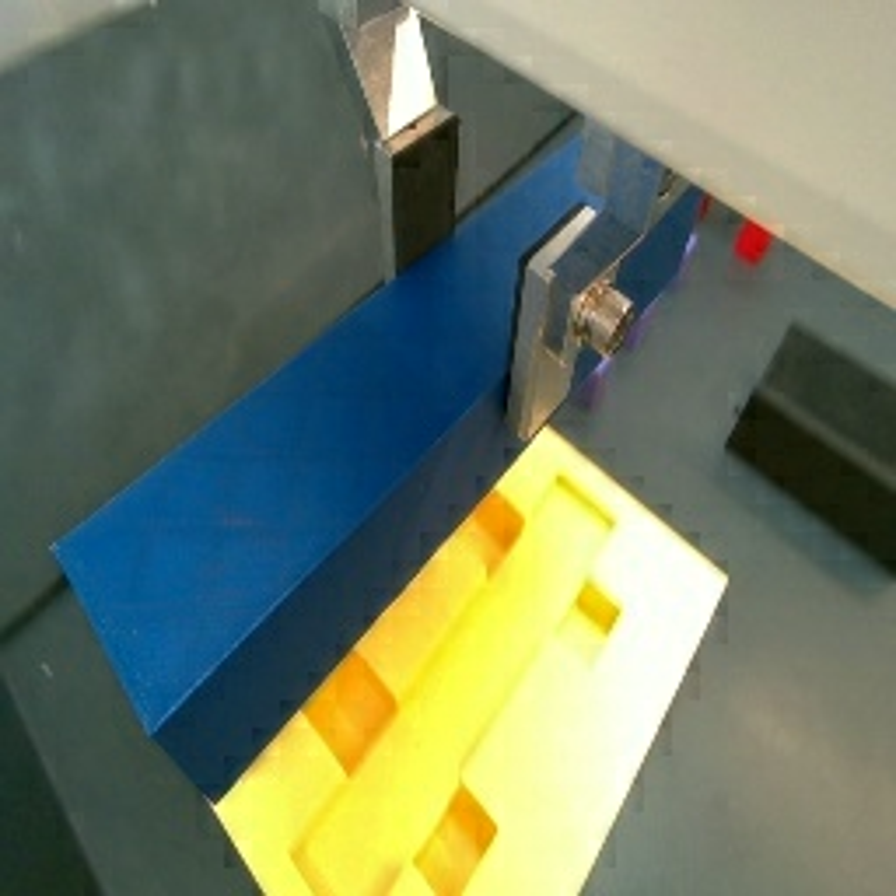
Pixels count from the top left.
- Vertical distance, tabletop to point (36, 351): 0.074 m
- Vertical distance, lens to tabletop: 0.311 m
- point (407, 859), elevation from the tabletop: 0.046 m
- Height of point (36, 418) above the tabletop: 0.056 m
